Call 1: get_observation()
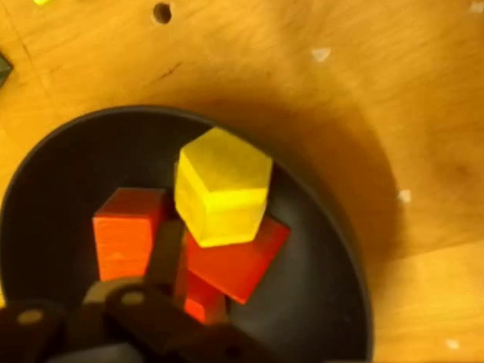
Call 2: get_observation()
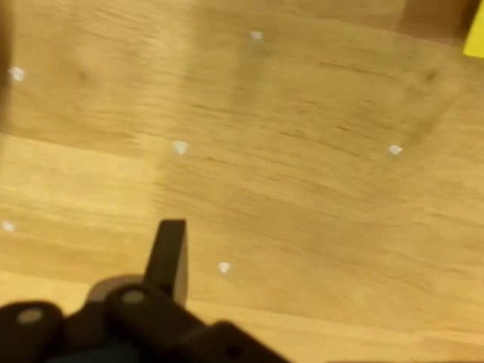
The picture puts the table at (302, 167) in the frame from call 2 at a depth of 10 inches.
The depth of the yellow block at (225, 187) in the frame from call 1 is 9 inches.
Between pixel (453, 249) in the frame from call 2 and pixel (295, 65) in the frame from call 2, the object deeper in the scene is pixel (453, 249) in the frame from call 2.
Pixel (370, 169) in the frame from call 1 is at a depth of 10 inches.
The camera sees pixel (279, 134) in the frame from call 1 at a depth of 10 inches.
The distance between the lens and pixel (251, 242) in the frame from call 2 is 11 inches.
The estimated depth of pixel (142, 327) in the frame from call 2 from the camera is 4 inches.
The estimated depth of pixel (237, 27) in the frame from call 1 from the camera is 10 inches.
